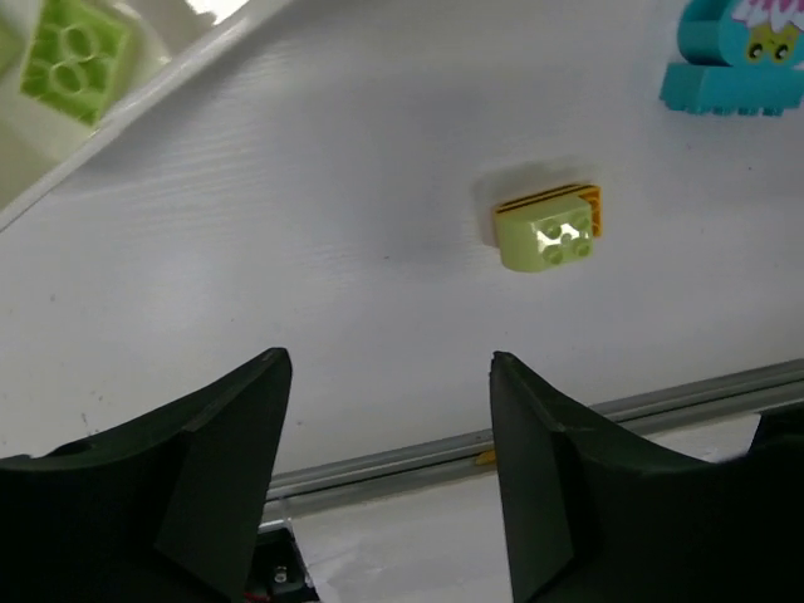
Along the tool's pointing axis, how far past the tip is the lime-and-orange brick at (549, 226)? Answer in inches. 4.7 inches.
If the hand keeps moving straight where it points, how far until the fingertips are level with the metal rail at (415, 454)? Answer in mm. 73 millimeters.
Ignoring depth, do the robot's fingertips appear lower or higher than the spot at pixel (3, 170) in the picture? Lower.
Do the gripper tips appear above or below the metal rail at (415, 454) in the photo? Above.
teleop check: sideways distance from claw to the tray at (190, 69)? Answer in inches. 2.4 inches to the left.
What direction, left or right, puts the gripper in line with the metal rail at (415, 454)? Right.
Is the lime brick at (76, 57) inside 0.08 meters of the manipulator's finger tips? No.
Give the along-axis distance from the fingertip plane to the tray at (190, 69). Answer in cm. 7.4 centimeters.
